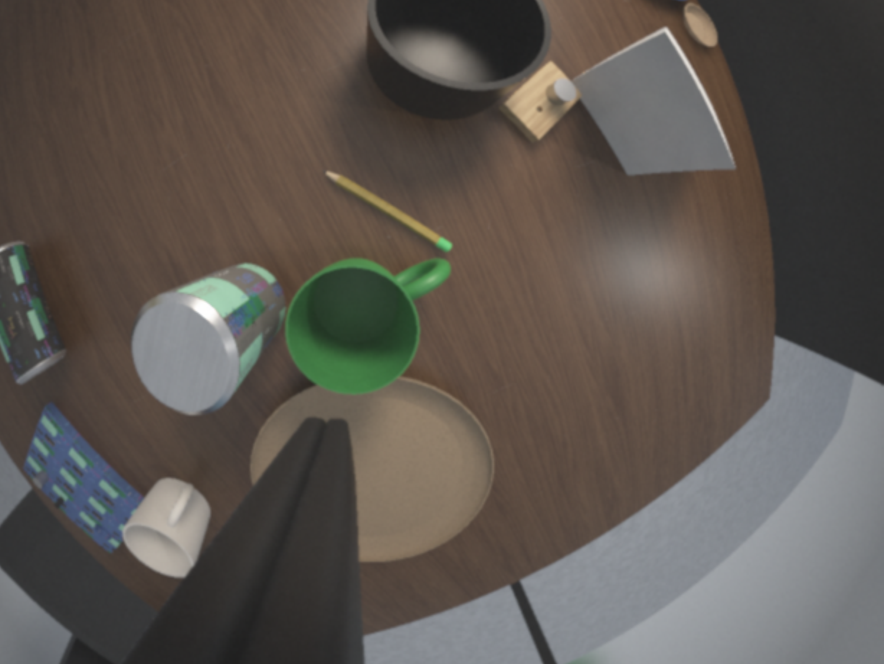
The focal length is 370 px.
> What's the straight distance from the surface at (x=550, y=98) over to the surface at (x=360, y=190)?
About 16.9 cm.
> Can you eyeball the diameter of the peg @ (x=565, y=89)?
About 2.0 cm.
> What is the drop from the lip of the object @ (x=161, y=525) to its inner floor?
About 7.1 cm.
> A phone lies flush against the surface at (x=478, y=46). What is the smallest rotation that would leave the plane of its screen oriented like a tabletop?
About 0 deg.
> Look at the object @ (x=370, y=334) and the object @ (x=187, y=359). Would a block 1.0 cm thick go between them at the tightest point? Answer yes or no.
Yes.
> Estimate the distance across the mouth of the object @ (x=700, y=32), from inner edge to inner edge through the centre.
About 5.4 cm.
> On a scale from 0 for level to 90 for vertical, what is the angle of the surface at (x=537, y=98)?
About 1 deg.
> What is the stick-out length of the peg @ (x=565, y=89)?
About 1.6 cm.
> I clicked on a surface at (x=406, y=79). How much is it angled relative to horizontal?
About 90 deg.
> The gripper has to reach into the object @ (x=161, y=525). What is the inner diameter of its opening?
About 7.4 cm.
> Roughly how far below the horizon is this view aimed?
About 69 deg.
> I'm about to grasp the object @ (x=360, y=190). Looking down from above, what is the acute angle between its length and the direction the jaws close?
About 33 deg.
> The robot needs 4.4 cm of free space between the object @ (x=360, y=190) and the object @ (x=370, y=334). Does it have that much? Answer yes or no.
No.
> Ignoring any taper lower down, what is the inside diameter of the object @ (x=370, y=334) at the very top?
About 7.3 cm.
